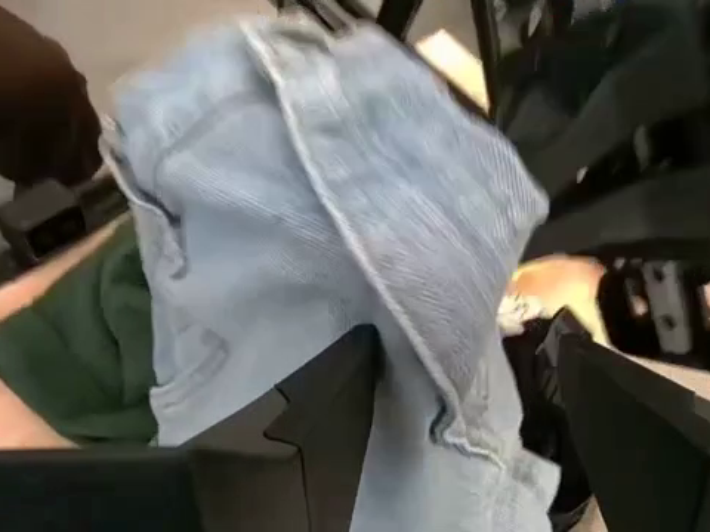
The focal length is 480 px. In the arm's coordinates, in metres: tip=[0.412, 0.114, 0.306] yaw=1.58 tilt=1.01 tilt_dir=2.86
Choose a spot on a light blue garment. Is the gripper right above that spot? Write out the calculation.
Light blue garment: pixel (339, 204)
Spot straight below the gripper: (471, 350)
Error right in the image ≈ -0.036 m
Error up in the image ≈ 0.025 m
Image right, in the arm's axes = (cos(yaw), sin(yaw)) = (cos(1.58), sin(1.58)) = (-0.009, 1.000)
Image up, in the arm's axes = (-sin(yaw), cos(yaw)) = (-1.000, -0.009)
Move = error right × image right + error up × image up = -0.036 × (-0.009, 1.000) + 0.025 × (-1.000, -0.009) = (-0.025, -0.036) m
New position = tip + move = (0.412, 0.114) + (-0.025, -0.036) = (0.387, 0.078) m
Length of the move = √((-0.025)² + (-0.036)²) = 0.044 m
Lined up (within 0.02 m)? 0.044 ≥ 0.02, so no
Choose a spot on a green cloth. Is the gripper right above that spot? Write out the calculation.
Green cloth: pixel (65, 349)
Spot straight below the gripper: (471, 350)
Error right in the image ≈ -0.153 m
Error up in the image ≈ 0.088 m
Image right, in the arm's axes = (cos(yaw), sin(yaw)) = (cos(1.58), sin(1.58)) = (-0.009, 1.000)
Image up, in the arm's axes = (-sin(yaw), cos(yaw)) = (-1.000, -0.009)
Move = error right × image right + error up × image up = -0.153 × (-0.009, 1.000) + 0.088 × (-1.000, -0.009) = (-0.087, -0.154) m
New position = tip + move = (0.412, 0.114) + (-0.087, -0.154) = (0.325, -0.040) m
Length of the move = √((-0.087)² + (-0.154)²) = 0.177 m
Lined up (within 0.02 m)? 0.177 ≥ 0.02, so no
